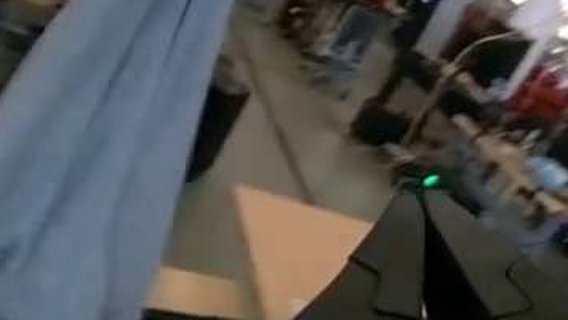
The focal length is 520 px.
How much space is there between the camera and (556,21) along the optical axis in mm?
4288

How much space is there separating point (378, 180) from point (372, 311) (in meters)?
4.123

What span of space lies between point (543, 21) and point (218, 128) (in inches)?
127.84

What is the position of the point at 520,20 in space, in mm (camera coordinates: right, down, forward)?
(2163, -1280, 4448)

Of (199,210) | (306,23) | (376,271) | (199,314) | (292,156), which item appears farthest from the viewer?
(306,23)

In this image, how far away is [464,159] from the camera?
12.766 ft

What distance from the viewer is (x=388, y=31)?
16.394 ft

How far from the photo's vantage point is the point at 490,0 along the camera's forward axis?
4.549m

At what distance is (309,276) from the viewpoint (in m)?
1.127

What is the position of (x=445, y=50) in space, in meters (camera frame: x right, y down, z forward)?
(1.534, -1.039, 4.739)

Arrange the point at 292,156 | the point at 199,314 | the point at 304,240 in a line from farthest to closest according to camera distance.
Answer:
the point at 292,156, the point at 304,240, the point at 199,314

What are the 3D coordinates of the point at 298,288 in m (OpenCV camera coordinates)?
(0.033, 0.260, 1.070)

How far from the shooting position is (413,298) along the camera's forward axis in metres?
0.064

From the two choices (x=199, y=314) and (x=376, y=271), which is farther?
(x=199, y=314)

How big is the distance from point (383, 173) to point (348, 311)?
428.5cm

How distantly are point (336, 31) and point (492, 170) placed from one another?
2.322 metres

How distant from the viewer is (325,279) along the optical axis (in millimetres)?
1146

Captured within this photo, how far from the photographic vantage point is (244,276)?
107.1 cm

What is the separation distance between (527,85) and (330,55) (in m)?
1.969

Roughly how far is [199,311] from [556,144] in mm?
3699

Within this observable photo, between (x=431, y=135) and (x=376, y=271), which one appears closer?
(x=376, y=271)

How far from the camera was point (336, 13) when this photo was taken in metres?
5.244
